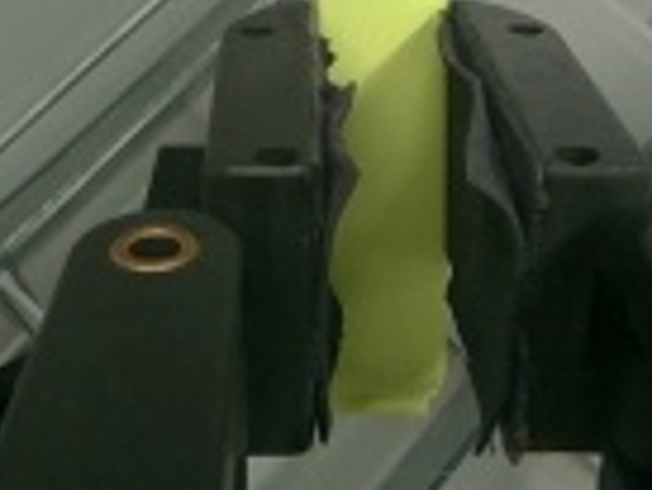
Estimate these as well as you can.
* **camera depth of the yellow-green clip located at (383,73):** 96 mm
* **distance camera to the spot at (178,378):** 63 mm
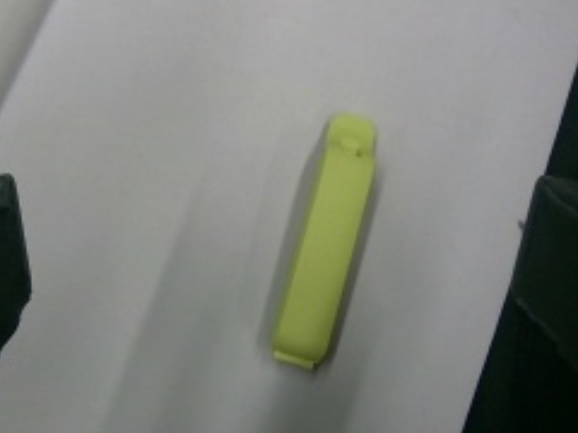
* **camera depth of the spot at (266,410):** 134 mm
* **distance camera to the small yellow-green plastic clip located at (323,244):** 132 mm
